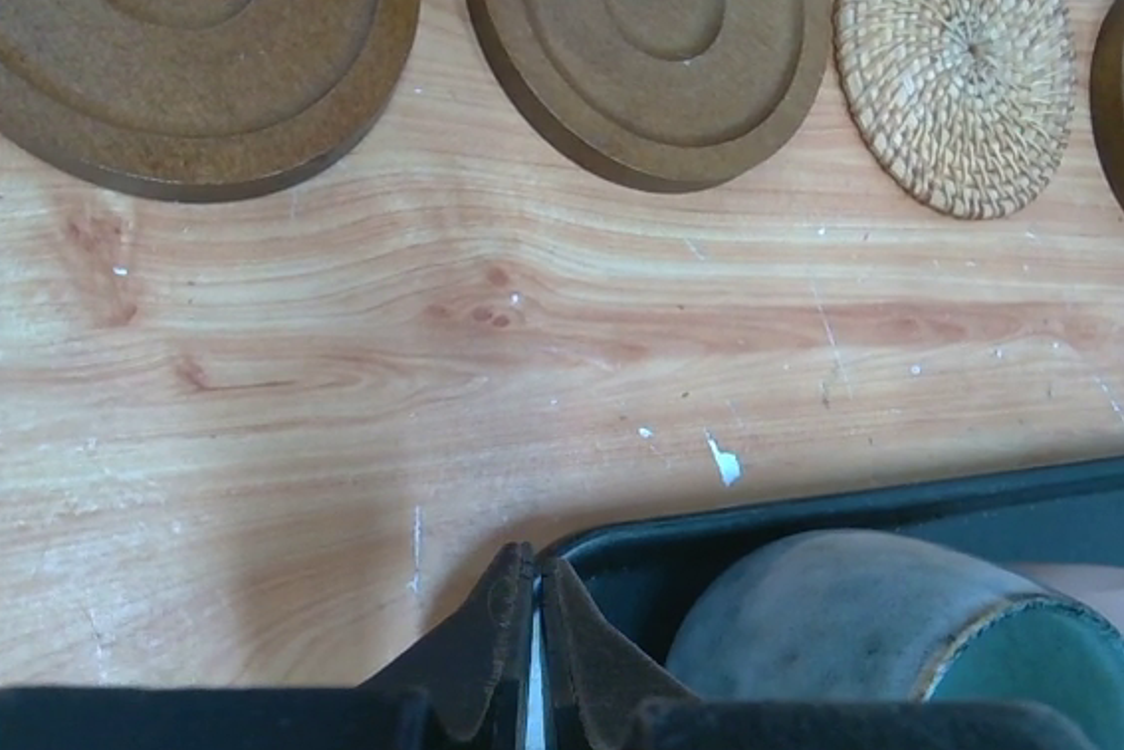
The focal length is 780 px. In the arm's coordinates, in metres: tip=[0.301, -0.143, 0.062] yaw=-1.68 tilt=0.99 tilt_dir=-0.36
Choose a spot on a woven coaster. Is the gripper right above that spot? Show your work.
Woven coaster: pixel (958, 78)
Spot straight below the gripper: (463, 557)
Error right in the picture ≈ 0.160 m
Error up in the picture ≈ 0.158 m
Picture right, in the arm's axes = (cos(yaw), sin(yaw)) = (cos(-1.68), sin(-1.68)) = (-0.109, -0.994)
Picture up, in the arm's axes = (-sin(yaw), cos(yaw)) = (0.994, -0.109)
Move = error right · picture right + error up · picture up = 0.160 · (-0.109, -0.994) + 0.158 · (0.994, -0.109) = (0.140, -0.176) m
Goal = tip + move = (0.301, -0.143) + (0.140, -0.176) = (0.441, -0.319) m
Distance to move = √(0.140² + (-0.176)²) = 0.225 m
Lined up (within 0.02 m)? 0.225 ≥ 0.02, so no
